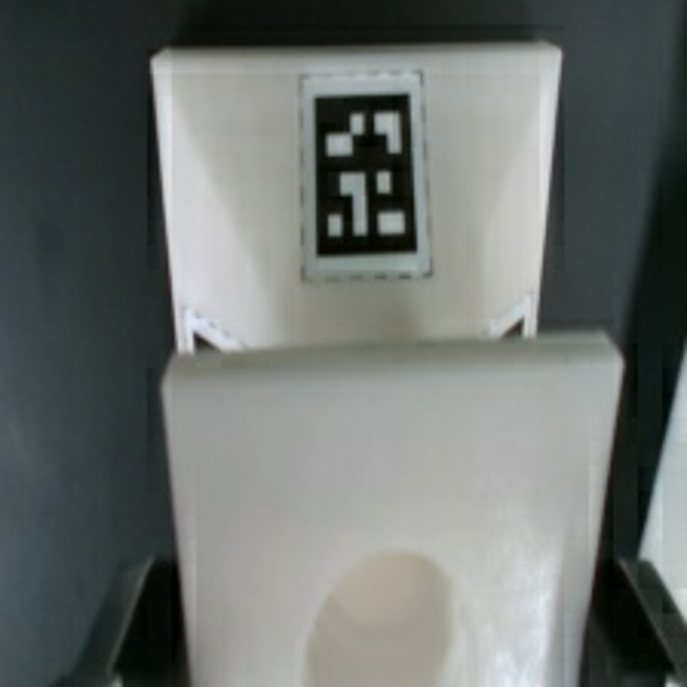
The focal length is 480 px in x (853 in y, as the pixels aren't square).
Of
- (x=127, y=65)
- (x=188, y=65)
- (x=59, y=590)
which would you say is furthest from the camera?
(x=59, y=590)

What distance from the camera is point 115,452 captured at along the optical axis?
130mm

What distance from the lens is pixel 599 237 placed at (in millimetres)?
127

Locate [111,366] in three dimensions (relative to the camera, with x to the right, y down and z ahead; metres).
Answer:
(-0.060, 0.004, 0.124)

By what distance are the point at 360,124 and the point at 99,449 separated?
9.0cm

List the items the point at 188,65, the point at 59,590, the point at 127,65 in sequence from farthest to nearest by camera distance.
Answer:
the point at 59,590, the point at 127,65, the point at 188,65

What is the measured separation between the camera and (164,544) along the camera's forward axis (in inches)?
5.40

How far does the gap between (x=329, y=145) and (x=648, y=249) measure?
3.70 inches

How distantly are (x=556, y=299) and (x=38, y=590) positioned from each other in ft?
0.495

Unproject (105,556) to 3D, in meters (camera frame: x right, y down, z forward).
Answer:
(-0.068, 0.035, 0.137)

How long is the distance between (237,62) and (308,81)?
12 millimetres

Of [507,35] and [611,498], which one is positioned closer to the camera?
[507,35]

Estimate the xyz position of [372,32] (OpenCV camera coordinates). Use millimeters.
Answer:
(6, -39, 111)

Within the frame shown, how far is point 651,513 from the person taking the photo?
0.473 feet

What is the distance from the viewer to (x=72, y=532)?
0.440 feet

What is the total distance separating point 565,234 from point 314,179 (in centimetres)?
7.5

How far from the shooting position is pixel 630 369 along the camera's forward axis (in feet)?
0.447

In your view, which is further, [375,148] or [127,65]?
[127,65]

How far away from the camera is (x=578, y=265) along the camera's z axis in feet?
0.420

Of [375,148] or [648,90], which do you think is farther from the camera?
[648,90]

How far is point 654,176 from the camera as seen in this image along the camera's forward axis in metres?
0.124

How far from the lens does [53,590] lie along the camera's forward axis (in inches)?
5.43
